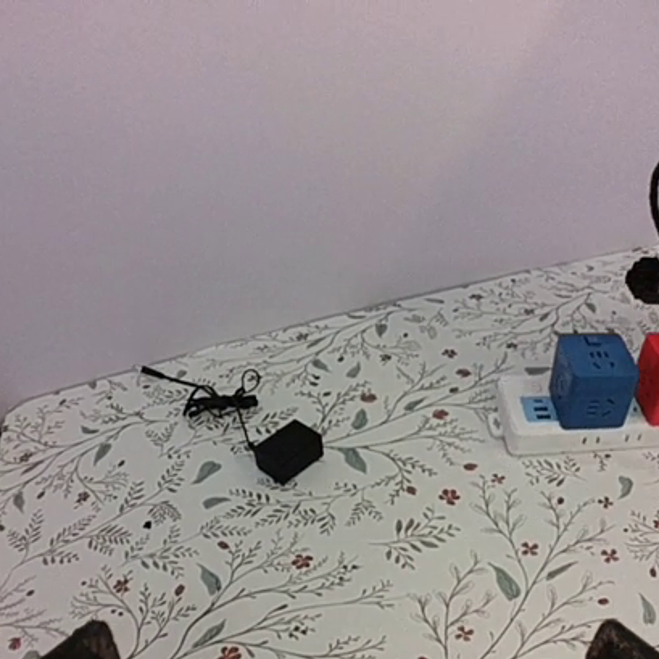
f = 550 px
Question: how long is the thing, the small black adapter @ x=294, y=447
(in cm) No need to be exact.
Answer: 6

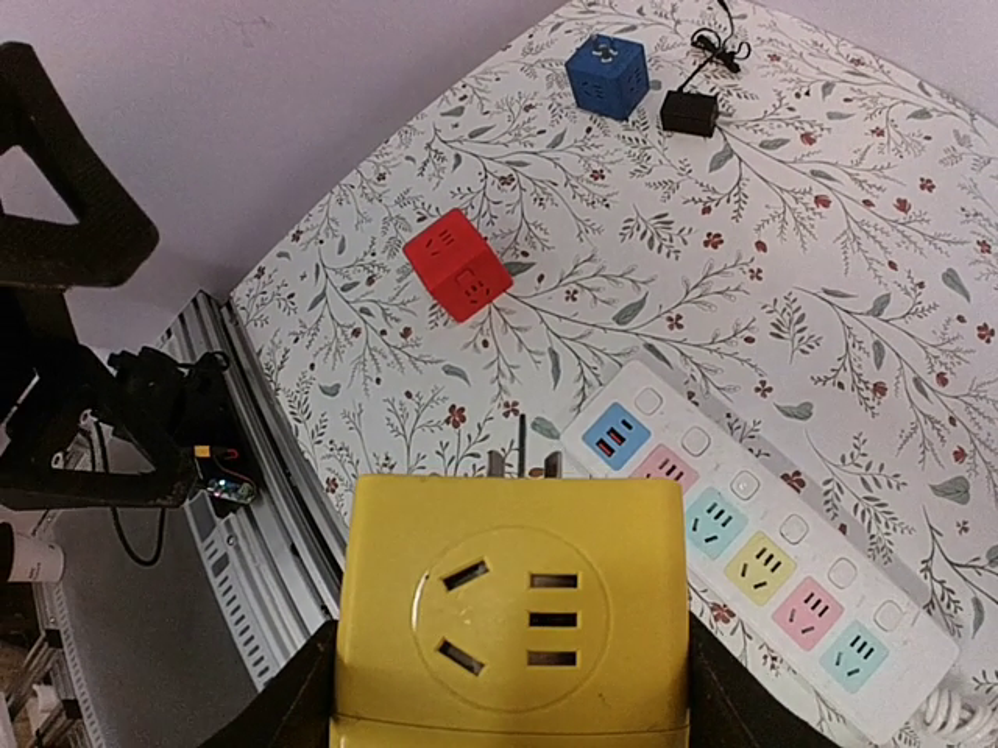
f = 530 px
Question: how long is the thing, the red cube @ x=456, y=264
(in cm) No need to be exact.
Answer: 8

